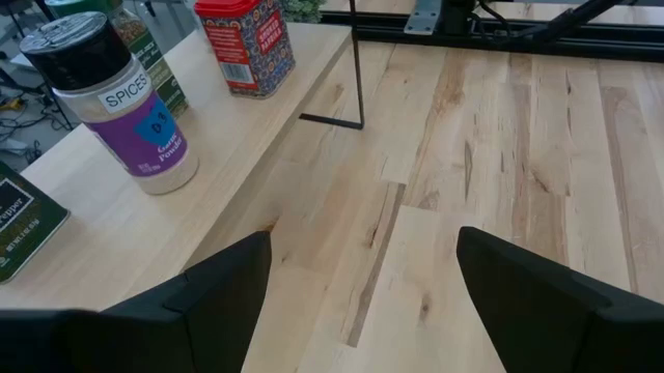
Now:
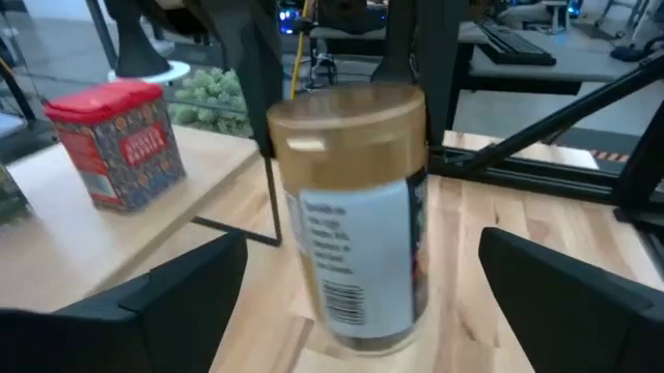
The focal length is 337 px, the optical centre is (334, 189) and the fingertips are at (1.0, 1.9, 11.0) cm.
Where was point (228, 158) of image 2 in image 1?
[325, 45]
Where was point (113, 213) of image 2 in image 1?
[250, 98]
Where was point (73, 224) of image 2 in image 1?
[221, 109]
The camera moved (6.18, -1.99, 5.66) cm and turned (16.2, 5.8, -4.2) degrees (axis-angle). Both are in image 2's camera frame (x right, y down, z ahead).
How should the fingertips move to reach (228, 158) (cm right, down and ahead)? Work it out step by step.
Match in image 1: (325, 45)
Lens distortion: small
With the camera's turn undone = (325, 45) rotated by (-16.2, -5.8, 4.2) degrees = (299, 146)
Parallax in x = 299 - 228 = 71 px
Pixels from centre = 299 - 334 = -35 px
Depth = (focal length * move right - pixels from centre * move ahead) / parallax = (337 * 6.18 - (-35) * 5.66) / 71 = (2082.66 - (-198.1)) / 71 = 2280.76 / 71 = 32.1 cm
Right of the camera = (x - centre x) * depth / focal length = (228 - 334) * 32.1 / 337 = -10.1 cm
Down from the camera = (y - centre y) * depth / focal length = (158 - 189) * 32.1 / 337 = -3.0 cm
Offset = (right, down, depth) - fingertips = (-10.1, -3.0, 32.1) - (1.0, 1.9, 11.0) = (-11.1, -4.9, 21.1) cm
Between the fingers? no
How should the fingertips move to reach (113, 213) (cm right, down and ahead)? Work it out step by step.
Match in image 1: (250, 98)
Lens distortion: small
With the camera's turn undone = (250, 98) rotated by (-16.2, -5.8, 4.2) degrees = (220, 187)
Parallax in x = 220 - 113 = 107 px
Pixels from centre = 220 - 334 = -114 px
Depth = (focal length * move right - pixels from centre * move ahead) / parallax = (337 * 6.18 - (-114) * 5.66) / 107 = (2082.66 - (-645.24)) / 107 = 2727.9 / 107 = 25.5 cm
Right of the camera: about -17.0 cm
Down from the camera: about 1.8 cm
Offset = (right, down, depth) - fingertips = (-17.0, 1.8, 25.5) - (1.0, 1.9, 11.0) = (-18.0, -0.1, 14.5) cm
Between the fingers? no
